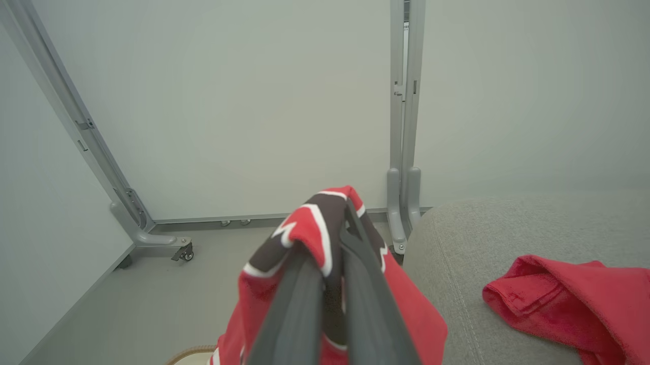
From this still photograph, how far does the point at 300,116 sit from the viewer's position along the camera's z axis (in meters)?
0.736

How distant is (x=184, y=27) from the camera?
2.076ft

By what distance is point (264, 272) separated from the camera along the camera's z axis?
0.077 m

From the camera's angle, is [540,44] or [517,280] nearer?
[517,280]

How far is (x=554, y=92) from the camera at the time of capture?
2.092 feet

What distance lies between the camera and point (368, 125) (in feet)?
2.414

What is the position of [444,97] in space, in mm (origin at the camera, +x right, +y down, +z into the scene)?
(328, -230, 673)

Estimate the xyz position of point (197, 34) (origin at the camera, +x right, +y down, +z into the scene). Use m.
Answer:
(-0.332, -0.386, 0.641)

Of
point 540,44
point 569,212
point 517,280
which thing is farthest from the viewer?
point 540,44

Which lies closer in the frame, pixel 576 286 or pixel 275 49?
pixel 576 286

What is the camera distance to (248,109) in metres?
0.737

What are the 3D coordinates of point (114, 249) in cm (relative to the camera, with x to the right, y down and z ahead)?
(-68.7, 22.5, 79.5)

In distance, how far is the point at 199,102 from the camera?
73.4cm

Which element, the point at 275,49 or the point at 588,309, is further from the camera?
the point at 275,49

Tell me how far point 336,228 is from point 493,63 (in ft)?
2.483

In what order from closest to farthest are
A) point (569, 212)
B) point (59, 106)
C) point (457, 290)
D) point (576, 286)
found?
point (576, 286)
point (457, 290)
point (569, 212)
point (59, 106)

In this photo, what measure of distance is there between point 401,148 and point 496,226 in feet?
1.413

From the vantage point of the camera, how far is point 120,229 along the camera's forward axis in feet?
2.698

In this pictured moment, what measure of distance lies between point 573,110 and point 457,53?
374mm

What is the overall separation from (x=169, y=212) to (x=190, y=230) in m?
0.122

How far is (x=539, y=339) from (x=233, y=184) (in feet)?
2.777

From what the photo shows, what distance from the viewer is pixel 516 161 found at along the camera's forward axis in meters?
0.745

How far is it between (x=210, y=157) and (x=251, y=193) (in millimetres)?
182
